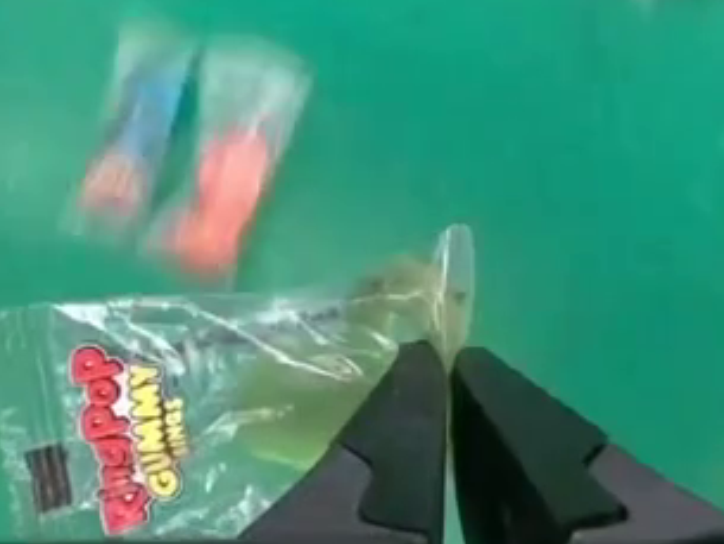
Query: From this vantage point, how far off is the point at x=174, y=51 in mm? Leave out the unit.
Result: 282
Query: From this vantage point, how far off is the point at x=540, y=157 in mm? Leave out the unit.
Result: 232
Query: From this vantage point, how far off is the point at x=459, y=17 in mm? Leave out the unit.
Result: 245
